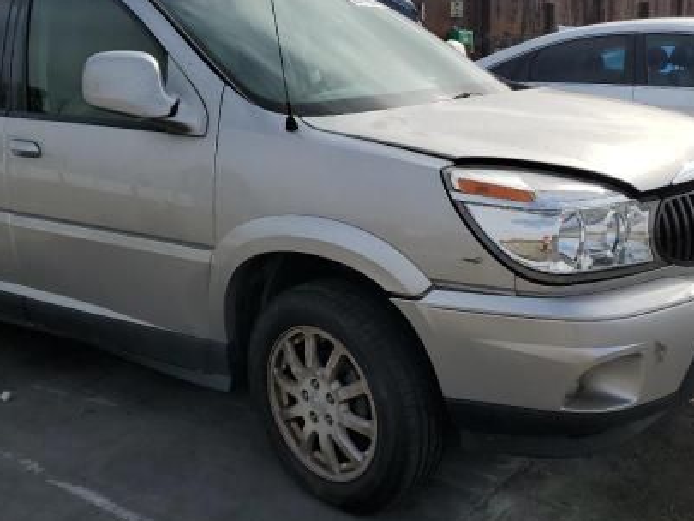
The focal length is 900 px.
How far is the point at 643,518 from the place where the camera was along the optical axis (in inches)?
115

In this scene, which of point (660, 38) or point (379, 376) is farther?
point (660, 38)

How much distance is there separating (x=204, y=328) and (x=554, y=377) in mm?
1302

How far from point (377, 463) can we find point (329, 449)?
0.22 meters

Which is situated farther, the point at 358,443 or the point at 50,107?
the point at 50,107

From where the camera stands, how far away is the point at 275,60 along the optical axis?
3.17m

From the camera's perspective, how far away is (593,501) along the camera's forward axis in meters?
3.04

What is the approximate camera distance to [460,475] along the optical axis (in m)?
3.23

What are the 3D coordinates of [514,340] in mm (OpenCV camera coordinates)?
(451, 214, 2469)

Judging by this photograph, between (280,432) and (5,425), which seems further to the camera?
(5,425)

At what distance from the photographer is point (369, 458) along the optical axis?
2.83 m

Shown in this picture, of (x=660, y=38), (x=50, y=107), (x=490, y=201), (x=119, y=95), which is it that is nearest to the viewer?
(x=490, y=201)

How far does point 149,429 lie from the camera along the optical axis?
3668mm

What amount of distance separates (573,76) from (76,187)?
4445 mm

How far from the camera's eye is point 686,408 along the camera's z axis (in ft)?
12.1

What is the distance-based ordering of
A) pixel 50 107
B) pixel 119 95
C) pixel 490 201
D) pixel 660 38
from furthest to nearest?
pixel 660 38, pixel 50 107, pixel 119 95, pixel 490 201

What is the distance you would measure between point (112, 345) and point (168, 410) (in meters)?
0.46

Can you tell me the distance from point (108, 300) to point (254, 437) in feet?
2.60

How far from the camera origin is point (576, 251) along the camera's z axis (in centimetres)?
247

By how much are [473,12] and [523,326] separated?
16010 mm

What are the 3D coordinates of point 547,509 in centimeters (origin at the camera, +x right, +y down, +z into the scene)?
(65, 81, 300)

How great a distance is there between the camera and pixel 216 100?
3026mm

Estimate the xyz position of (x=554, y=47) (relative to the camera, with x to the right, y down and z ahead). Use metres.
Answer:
(1.56, -1.61, 6.86)
